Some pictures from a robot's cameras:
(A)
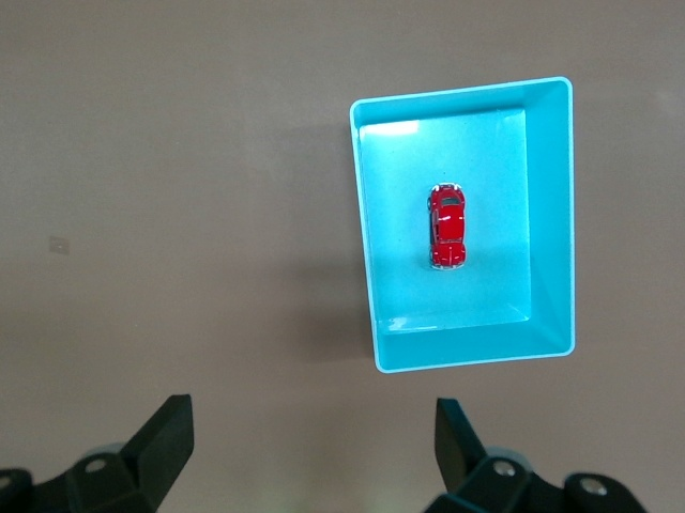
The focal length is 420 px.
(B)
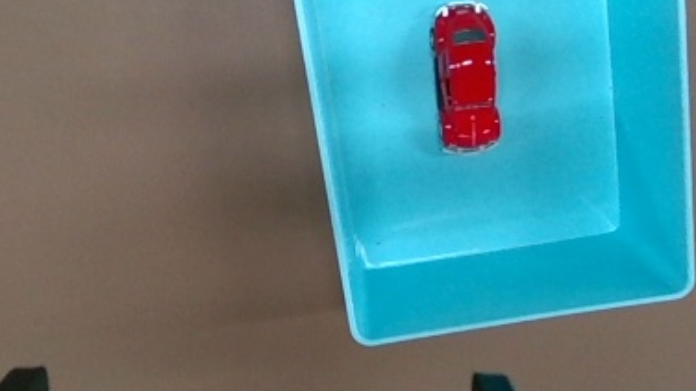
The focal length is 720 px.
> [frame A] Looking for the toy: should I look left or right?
Right
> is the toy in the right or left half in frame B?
Right
